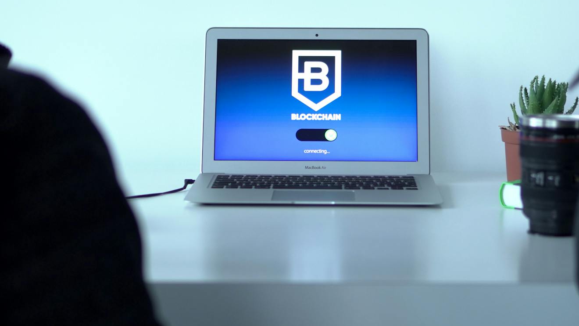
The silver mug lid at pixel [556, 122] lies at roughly 100 cm from the camera.
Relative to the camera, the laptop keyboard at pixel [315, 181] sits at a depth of 130 cm.
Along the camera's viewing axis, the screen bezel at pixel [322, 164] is 136 cm out.
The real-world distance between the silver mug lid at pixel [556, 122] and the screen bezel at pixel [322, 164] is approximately 45 cm.
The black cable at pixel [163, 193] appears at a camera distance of 128 cm.
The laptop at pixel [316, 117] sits 138 cm from the camera.
